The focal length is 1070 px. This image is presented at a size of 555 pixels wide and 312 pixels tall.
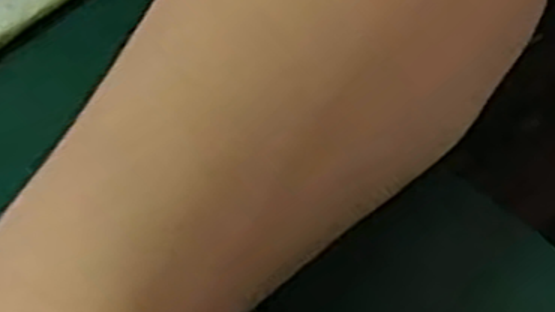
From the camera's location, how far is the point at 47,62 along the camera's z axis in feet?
1.129

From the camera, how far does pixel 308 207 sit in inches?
9.52

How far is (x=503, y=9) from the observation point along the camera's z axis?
28.8cm

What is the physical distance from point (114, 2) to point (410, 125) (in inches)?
5.13

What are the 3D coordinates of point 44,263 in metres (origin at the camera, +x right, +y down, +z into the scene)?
(-0.044, 0.020, 0.202)

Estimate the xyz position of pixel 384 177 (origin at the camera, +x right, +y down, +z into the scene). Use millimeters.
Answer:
(27, 5, 269)

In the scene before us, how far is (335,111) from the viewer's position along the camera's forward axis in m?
0.241

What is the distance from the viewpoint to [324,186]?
0.805 ft

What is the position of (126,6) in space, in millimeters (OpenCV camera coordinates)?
(-50, -49, 357)

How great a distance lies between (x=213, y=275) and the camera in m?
0.212

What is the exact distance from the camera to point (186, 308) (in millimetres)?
205

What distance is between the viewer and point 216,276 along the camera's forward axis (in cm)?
21.3

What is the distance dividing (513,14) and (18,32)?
0.153 meters

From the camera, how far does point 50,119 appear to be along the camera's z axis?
334 mm
